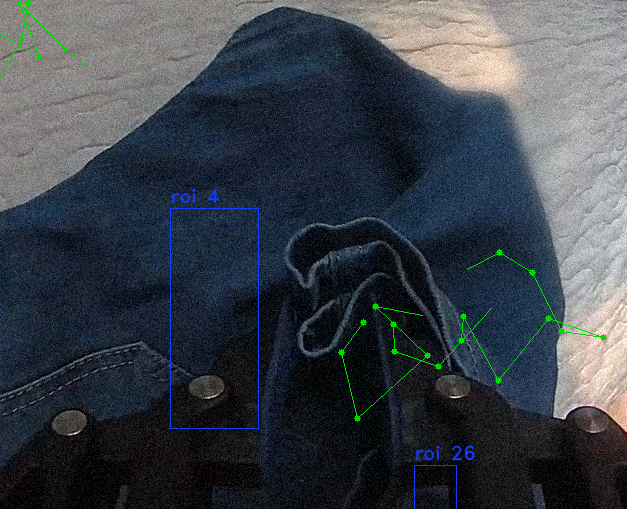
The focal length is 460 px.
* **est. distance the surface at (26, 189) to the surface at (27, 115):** 0.029 meters.
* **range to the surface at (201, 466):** 0.070 meters.
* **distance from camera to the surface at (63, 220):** 0.130 meters.
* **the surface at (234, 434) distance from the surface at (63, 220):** 0.093 meters.
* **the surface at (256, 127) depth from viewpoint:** 0.152 meters.
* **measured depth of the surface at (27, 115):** 0.147 meters.
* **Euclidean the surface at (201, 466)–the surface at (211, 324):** 0.076 meters.
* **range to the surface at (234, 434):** 0.077 meters.
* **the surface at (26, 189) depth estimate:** 0.149 meters.
